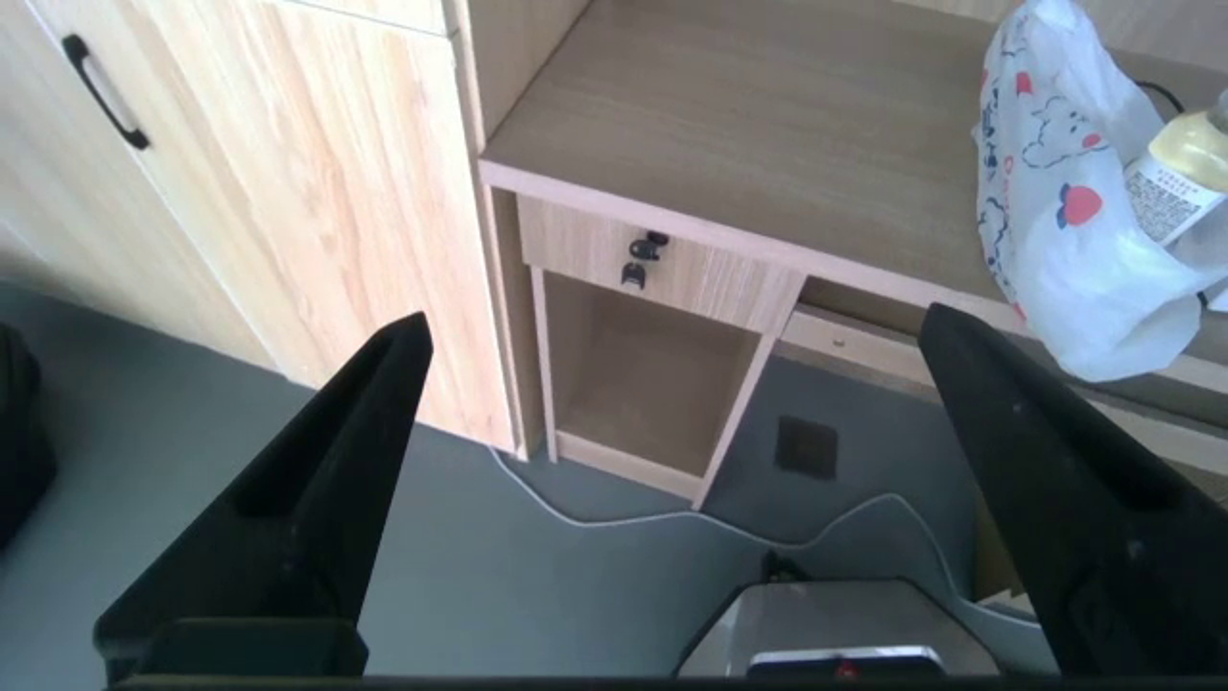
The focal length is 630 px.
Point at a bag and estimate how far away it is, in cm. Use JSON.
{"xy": [1098, 286], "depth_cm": 43.0}
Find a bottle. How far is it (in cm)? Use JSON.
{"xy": [1179, 171], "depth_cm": 44.1}
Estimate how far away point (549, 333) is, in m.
0.914
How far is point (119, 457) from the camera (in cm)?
131.9
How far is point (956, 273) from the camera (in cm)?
53.7
